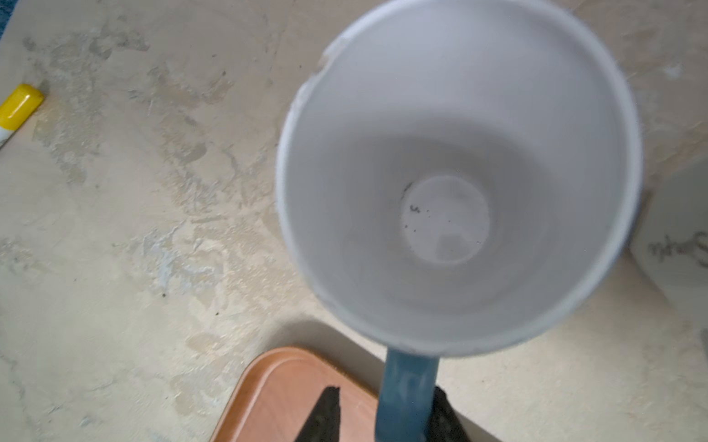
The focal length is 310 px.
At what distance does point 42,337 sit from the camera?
0.250 metres

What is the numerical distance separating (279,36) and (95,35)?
165 mm

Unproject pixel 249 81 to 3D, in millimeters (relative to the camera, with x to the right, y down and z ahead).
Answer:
(-69, -88, 219)

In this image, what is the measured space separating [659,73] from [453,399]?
7.40 inches

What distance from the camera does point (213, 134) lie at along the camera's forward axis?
0.223m

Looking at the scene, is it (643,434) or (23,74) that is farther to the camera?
(23,74)

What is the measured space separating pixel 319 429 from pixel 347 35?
0.092m

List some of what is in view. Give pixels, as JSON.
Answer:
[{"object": "mug", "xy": [458, 167]}]

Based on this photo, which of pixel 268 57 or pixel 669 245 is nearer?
pixel 669 245

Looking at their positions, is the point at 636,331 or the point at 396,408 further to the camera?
the point at 636,331

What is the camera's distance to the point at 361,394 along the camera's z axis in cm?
16.6

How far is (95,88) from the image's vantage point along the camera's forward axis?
263 mm

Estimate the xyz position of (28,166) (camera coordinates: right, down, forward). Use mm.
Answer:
(-261, -40, 276)

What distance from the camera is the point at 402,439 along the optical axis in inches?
3.05

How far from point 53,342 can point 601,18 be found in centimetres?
40.8

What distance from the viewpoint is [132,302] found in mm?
228

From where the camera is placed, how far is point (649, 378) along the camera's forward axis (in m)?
0.129

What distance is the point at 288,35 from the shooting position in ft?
0.701
